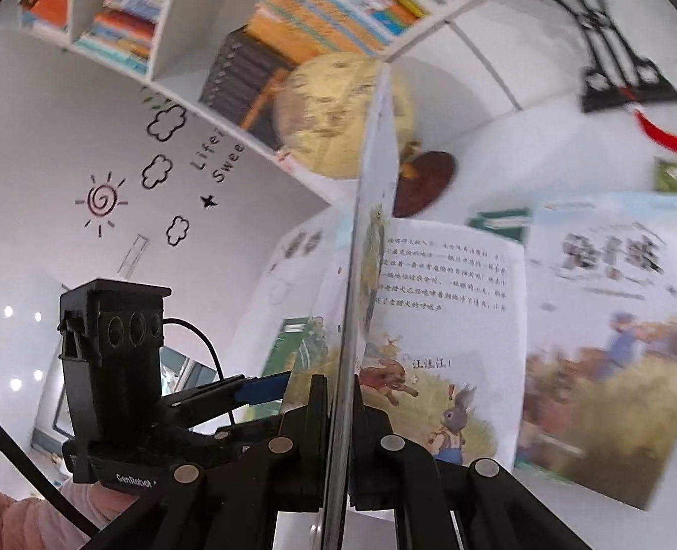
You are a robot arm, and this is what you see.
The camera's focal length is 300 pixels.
The depth of the spot at pixel (92,377) is 11.4 centimeters.
The distance from the camera to the spot at pixel (556,145) is 26.3 centimeters.
Between the spot at pixel (248,218) and the spot at pixel (555,123), the one closer to the camera is the spot at pixel (555,123).
Of the two, the spot at pixel (536,298) and the spot at pixel (209,313), the one nearest the camera is the spot at pixel (536,298).
In this image, the depth of the spot at pixel (541,310) is roughly 19.4 centimeters.
